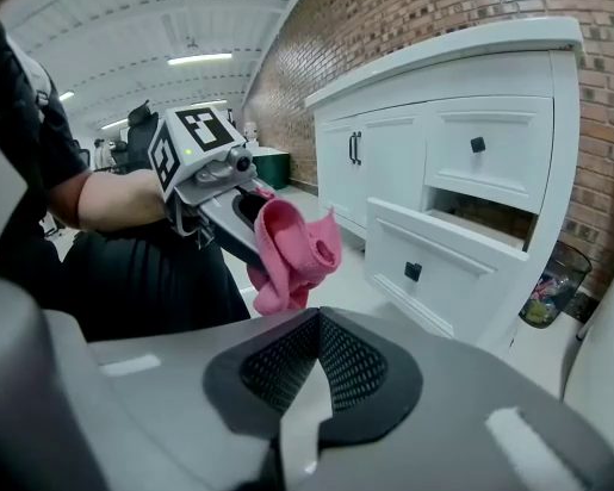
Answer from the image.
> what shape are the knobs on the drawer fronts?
They look square.
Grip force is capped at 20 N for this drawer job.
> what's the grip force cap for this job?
The grip force cap is 20 N.
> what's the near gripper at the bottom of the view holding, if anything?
nothing that I can see
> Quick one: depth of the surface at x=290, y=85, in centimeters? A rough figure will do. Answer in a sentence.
The distance between the lens and the surface at x=290, y=85 is 185 cm.
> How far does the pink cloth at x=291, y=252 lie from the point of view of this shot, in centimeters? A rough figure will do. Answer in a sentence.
In camera coordinates, the pink cloth at x=291, y=252 has a depth of 14 cm.
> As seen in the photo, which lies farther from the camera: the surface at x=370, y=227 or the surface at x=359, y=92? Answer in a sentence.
Between the surface at x=359, y=92 and the surface at x=370, y=227, the one that lies farther from the camera is the surface at x=359, y=92.
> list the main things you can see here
white cabinet, cloth, two grippers, person's arm, brick wall, waste bin
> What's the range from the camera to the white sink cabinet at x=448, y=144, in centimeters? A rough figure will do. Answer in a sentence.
From where the picture was taken, the white sink cabinet at x=448, y=144 is about 31 cm away.
